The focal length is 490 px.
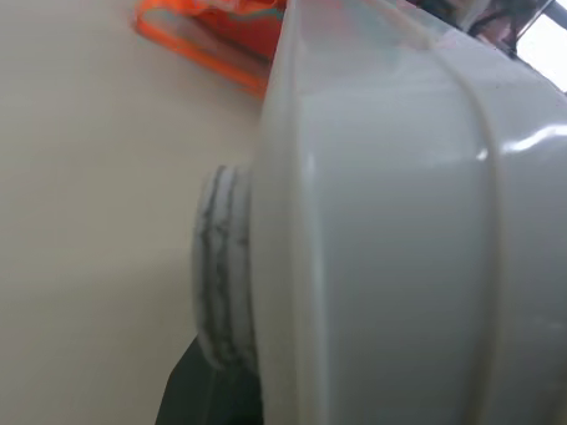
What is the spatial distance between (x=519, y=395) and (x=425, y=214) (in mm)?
22

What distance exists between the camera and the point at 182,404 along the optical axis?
0.205 feet

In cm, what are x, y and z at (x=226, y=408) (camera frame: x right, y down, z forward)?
(-0.7, 2.4, 6.1)

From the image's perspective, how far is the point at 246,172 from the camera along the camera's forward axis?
61 mm

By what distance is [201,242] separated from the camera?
0.058 meters

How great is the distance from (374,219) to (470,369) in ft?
0.063

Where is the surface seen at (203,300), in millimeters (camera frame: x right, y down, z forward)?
(-9, 10, 58)

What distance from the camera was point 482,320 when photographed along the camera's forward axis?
51 millimetres

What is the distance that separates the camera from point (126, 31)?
35.3 cm

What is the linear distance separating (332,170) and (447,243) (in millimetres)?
15

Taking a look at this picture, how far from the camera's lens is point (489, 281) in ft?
0.168

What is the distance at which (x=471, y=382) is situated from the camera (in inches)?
2.05

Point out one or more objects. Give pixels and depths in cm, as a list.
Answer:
- box (435, 277): 5.2 cm

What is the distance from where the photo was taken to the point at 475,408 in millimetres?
53
